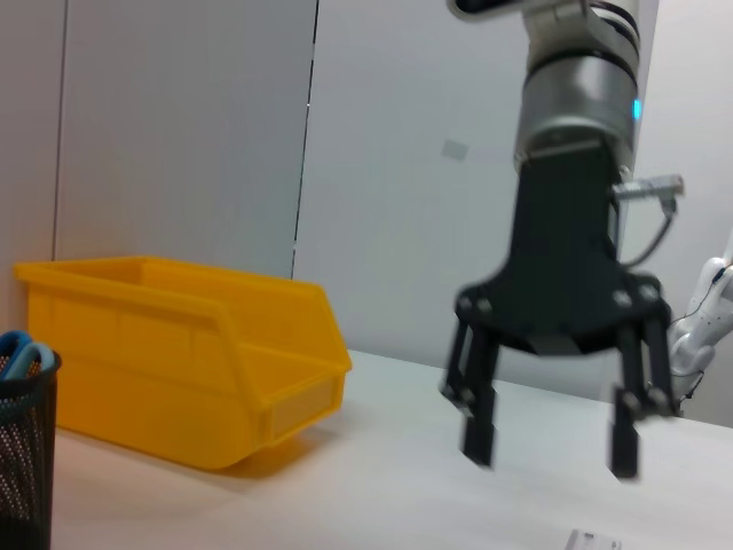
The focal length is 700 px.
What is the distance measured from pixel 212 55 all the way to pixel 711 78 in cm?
193.7

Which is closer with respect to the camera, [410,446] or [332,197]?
[410,446]

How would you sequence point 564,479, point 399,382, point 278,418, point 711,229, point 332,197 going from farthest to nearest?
point 711,229 > point 332,197 > point 399,382 > point 564,479 > point 278,418

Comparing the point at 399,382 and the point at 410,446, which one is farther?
the point at 399,382

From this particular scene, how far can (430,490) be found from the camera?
48.5 centimetres

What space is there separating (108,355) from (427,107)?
0.501 metres

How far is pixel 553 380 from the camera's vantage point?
2.645 ft

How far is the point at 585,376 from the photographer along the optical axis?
796 mm

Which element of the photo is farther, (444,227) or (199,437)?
(444,227)

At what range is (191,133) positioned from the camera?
679 millimetres

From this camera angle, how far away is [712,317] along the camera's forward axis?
1709mm

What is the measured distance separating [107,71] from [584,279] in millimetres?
424

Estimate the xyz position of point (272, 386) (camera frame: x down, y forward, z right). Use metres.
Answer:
(0.089, 0.570, -0.071)

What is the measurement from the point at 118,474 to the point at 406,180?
20.12 inches

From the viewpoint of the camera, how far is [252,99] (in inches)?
30.15

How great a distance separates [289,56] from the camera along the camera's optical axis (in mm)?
824

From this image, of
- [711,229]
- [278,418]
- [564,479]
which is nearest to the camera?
[278,418]

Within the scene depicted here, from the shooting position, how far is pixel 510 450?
578 mm

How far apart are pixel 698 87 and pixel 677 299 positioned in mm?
657

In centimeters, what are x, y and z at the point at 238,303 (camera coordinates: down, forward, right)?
(2.1, 58.1, -10.0)

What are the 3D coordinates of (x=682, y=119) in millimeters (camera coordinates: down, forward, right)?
(-492, 2186, 1002)

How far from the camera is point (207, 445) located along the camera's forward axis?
1.524 ft

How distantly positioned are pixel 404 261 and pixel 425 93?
20.3cm
